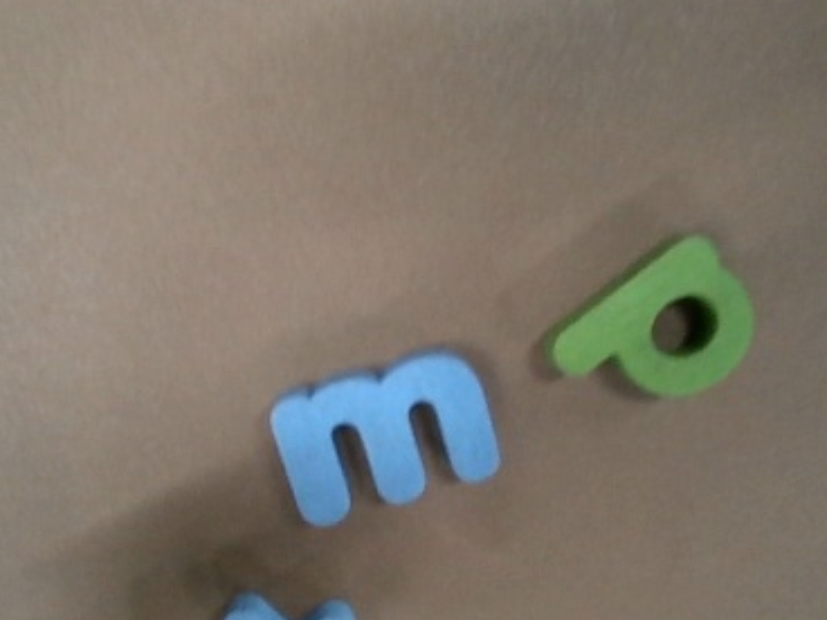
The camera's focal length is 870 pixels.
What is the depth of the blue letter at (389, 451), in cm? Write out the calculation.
Real size ≈ 2.3 cm
Edges: (367, 373), (404, 501)
Apparent size = √((404 - 367)² + (501 - 373)²) = 133 px
Depth = focal length · real size / apparent size = 870 · 2.3 / 133 = 15.0 cm
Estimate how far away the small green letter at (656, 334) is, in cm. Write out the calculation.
Real size ≈ 2.4 cm
Edges: (616, 281), (698, 391)
Apparent size = √((698 - 616)² + (391 - 281)²) = 137 px
Depth = focal length · real size / apparent size = 870 · 2.4 / 137 = 15.2 cm
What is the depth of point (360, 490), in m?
0.16
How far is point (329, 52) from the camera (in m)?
0.14
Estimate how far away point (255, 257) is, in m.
0.15
